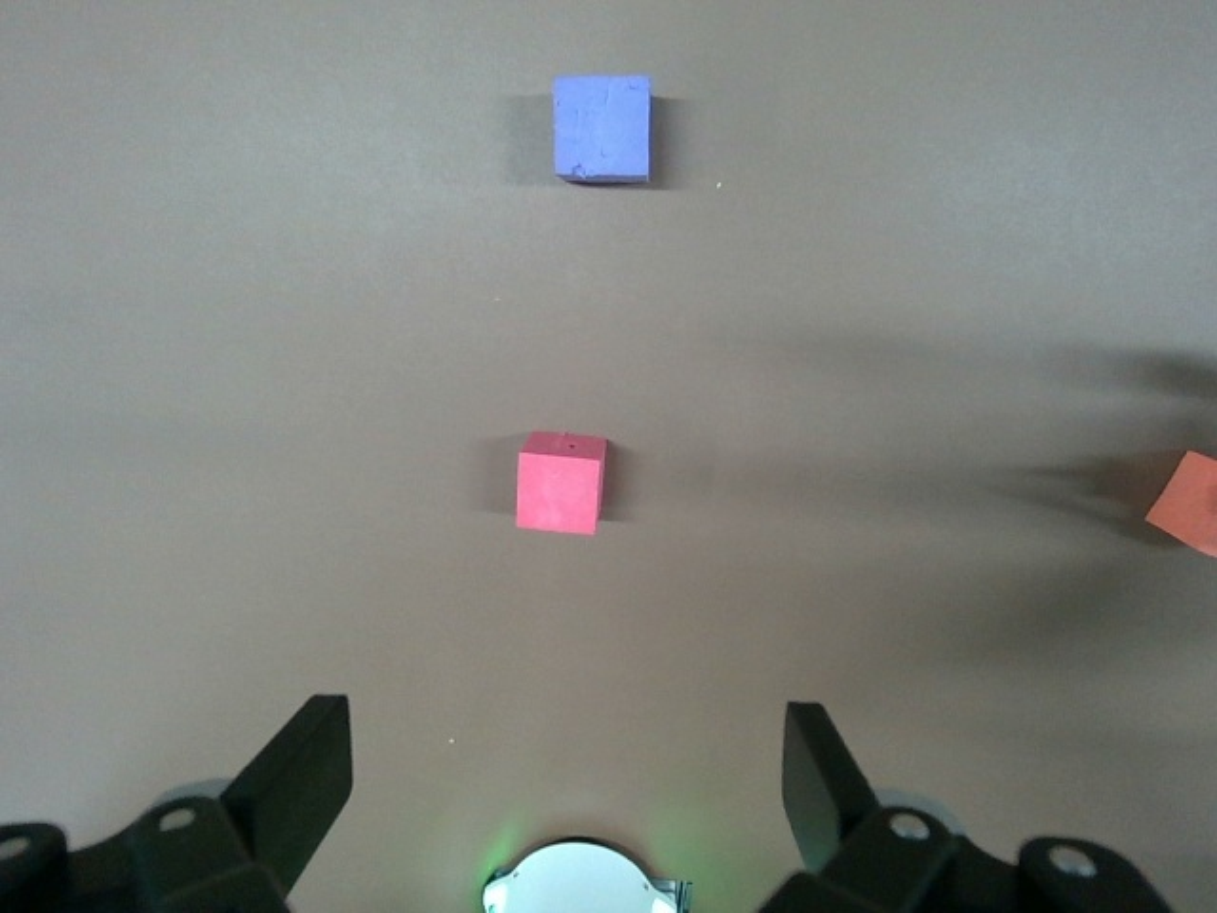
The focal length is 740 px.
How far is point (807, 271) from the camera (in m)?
0.542
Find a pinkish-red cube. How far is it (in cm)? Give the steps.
Location: (560, 480)
Edges: (554, 531), (564, 435)
Size in pixels = √((564 − 554)² + (531 − 435)²) = 97 px
Real size ≈ 7.4 cm
Distance from the camera = focal length × real size ÷ size in pixels = 740 × 7.4 ÷ 97 = 56.5 cm
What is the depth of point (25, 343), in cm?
58.8
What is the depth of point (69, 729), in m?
0.697
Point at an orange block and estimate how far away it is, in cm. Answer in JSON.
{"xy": [1185, 508], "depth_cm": 54.8}
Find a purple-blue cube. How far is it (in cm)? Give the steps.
Location: (601, 113)
Edges: (601, 77), (601, 181)
Size in pixels = 181 − 77 = 104 px
Real size ≈ 6.3 cm
Distance from the camera = focal length × real size ÷ size in pixels = 740 × 6.3 ÷ 104 = 44.8 cm
